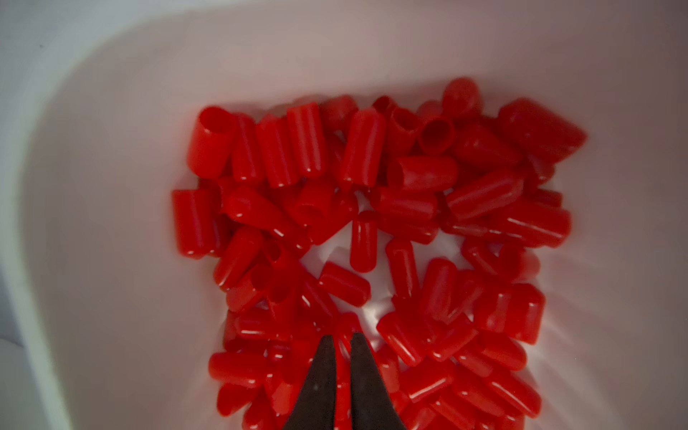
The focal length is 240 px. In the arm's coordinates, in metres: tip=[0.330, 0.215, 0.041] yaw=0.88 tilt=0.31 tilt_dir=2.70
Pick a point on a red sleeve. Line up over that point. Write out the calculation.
Red sleeve: at (347, 324)
Where the gripper would land: (343, 323)
Gap right in the picture ≈ 0.001 m
Gap up in the picture ≈ 0.000 m
Picture right, in the arm's axes = (cos(yaw), sin(yaw)) = (cos(0.88), sin(0.88)) = (0.637, 0.771)
Picture up, in the arm's axes = (-sin(yaw), cos(yaw)) = (-0.771, 0.637)
Move = gap right × picture right + gap up × picture up = 0.001 × (0.637, 0.771) + 0.000 × (-0.771, 0.637) = (0.001, 0.001) m
New position = tip + move = (0.330, 0.215) + (0.001, 0.001) = (0.331, 0.216) m
Distance to move = √(0.001² + 0.001²) = 0.001 m
Lined up to begin with (within 0.02 m)? 0.001 < 0.02, so yes
